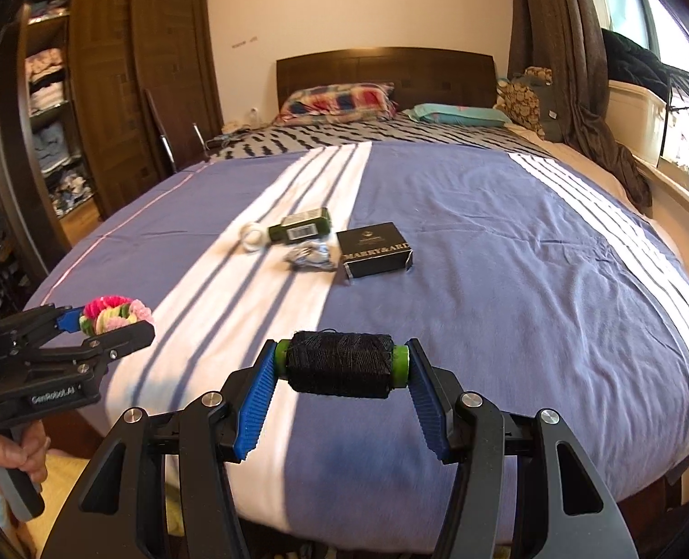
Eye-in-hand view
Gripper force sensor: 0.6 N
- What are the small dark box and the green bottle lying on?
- They are lying on a bed with a blue and white striped cover.
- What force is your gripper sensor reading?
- 0.6 N
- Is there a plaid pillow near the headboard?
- Yes, a plaid pillow is near the headboard.
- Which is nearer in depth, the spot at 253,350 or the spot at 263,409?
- the spot at 263,409
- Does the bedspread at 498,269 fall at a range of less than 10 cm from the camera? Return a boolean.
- false
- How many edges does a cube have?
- Twelve edges
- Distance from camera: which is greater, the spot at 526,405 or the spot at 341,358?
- the spot at 526,405
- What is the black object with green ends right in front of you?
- It is a spool of black thread.
